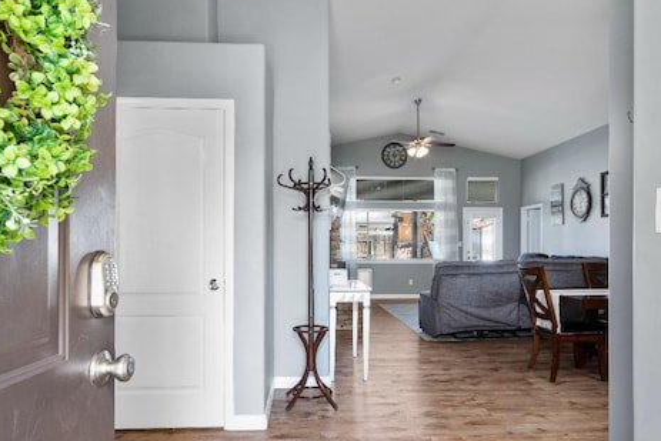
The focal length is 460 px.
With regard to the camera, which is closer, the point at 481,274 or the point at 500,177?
the point at 481,274

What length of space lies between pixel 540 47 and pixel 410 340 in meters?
3.68

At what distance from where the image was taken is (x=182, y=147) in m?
2.80

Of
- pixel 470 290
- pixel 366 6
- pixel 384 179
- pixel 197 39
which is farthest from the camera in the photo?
pixel 384 179

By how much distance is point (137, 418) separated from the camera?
8.92ft

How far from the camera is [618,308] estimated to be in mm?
1896

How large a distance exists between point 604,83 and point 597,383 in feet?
13.4

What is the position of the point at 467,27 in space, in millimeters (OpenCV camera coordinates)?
(1465, -2049, 5019)

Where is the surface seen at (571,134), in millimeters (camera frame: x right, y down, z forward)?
(4179, -1469, 8030)

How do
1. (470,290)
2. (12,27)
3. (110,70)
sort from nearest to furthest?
1. (12,27)
2. (110,70)
3. (470,290)

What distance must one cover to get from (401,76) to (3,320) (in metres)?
6.33

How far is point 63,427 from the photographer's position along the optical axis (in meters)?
0.71

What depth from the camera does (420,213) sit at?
10.1 metres

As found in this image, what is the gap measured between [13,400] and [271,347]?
2884 millimetres

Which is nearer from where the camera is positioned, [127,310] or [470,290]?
[127,310]

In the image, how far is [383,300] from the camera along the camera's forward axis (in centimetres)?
965

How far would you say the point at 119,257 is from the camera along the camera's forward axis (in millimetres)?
2753

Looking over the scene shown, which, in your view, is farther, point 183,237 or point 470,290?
point 470,290

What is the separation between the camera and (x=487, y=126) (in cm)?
855

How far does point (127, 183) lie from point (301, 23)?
6.58 ft

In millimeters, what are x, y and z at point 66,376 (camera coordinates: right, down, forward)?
(-426, 252, 724)

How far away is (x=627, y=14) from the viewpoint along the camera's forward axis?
1.93m

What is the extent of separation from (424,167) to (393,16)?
18.7 ft
